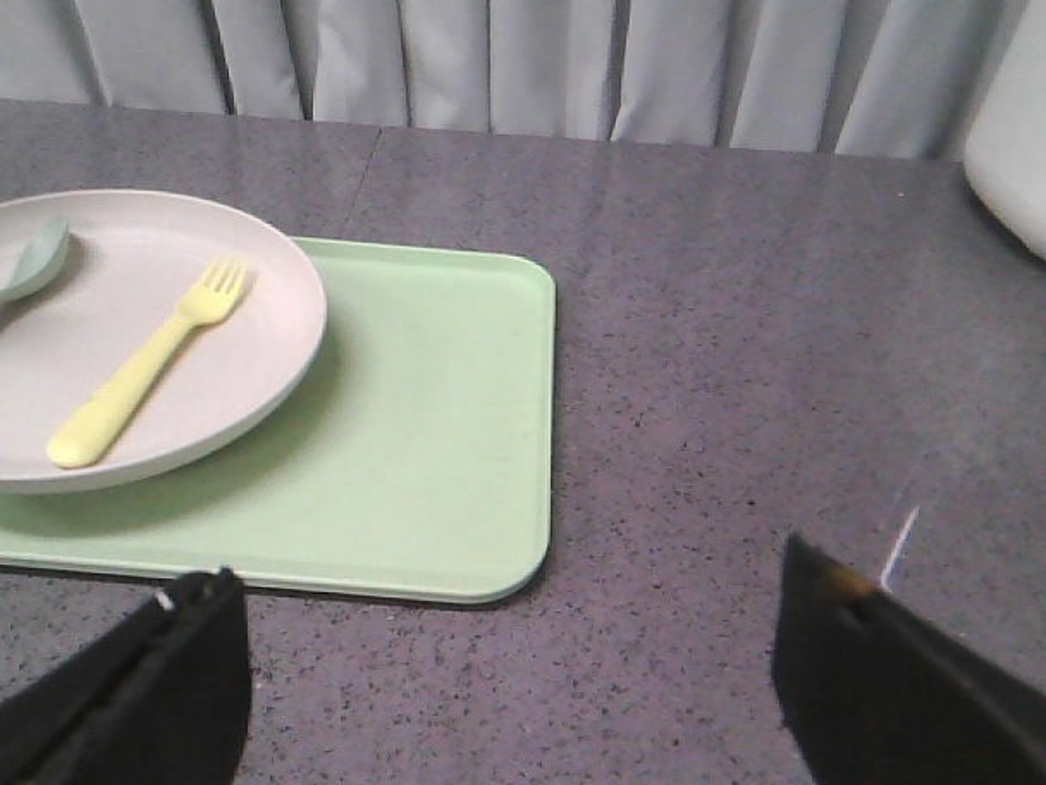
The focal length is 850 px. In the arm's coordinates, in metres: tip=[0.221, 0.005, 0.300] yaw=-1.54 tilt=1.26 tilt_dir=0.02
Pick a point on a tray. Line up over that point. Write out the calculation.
Tray: at (429, 431)
Where the gripper would land: below the picture
Gap right in the picture ~ -0.033 m
Gap up in the picture ~ 0.248 m
Picture right, in the arm's axes = (cos(yaw), sin(yaw)) = (cos(-1.54), sin(-1.54)) = (0.031, -1.000)
Picture up, in the arm's axes = (-sin(yaw), cos(yaw)) = (1.000, 0.031)
Move = gap right * picture right + gap up * picture up = -0.033 * (0.031, -1.000) + 0.248 * (1.000, 0.031) = (0.247, 0.041) m
Goal = tip + move = (0.221, 0.005) + (0.247, 0.041) = (0.468, 0.046) m
Distance to move = sqrt(0.247**2 + 0.041**2) = 0.250 m
Lined up before moving (within 0.02 m)? 0.250 >= 0.02, so no
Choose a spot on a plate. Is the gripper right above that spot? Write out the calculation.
Plate: at (136, 327)
Where the gripper would land: below the picture
Gap right in the picture ~ -0.200 m
Gap up in the picture ~ 0.324 m
Picture right, in the arm's axes = (cos(yaw), sin(yaw)) = (cos(-1.54), sin(-1.54)) = (0.031, -1.000)
Picture up, in the arm's axes = (-sin(yaw), cos(yaw)) = (1.000, 0.031)
Move = gap right * picture right + gap up * picture up = -0.200 * (0.031, -1.000) + 0.324 * (1.000, 0.031) = (0.318, 0.210) m
Goal = tip + move = (0.221, 0.005) + (0.318, 0.210) = (0.539, 0.215) m
Distance to move = sqrt(0.318**2 + 0.210**2) = 0.381 m
Lined up (within 0.02 m)? 0.381 >= 0.02, so no
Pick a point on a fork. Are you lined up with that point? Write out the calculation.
Fork: at (147, 367)
Where the gripper would land: below the picture
Gap right in the picture ~ -0.182 m
Gap up in the picture ~ 0.288 m
Picture right, in the arm's axes = (cos(yaw), sin(yaw)) = (cos(-1.54), sin(-1.54)) = (0.031, -1.000)
Picture up, in the arm's axes = (-sin(yaw), cos(yaw)) = (1.000, 0.031)
Move = gap right * picture right + gap up * picture up = -0.182 * (0.031, -1.000) + 0.288 * (1.000, 0.031) = (0.282, 0.191) m
Goal = tip + move = (0.221, 0.005) + (0.282, 0.191) = (0.503, 0.196) m
Distance to move = sqrt(0.282**2 + 0.191**2) = 0.341 m
Lined up (within 0.02 m)? 0.341 >= 0.02, so no
